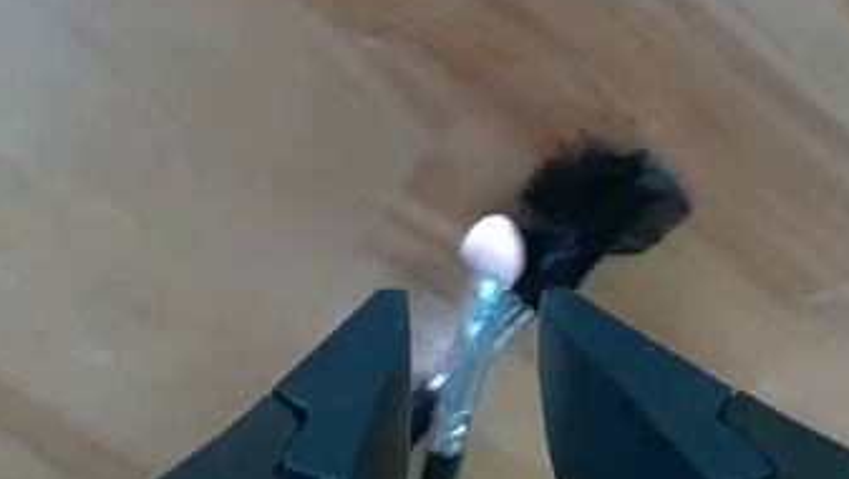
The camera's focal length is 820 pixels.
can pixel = Not in view
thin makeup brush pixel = [474, 303]
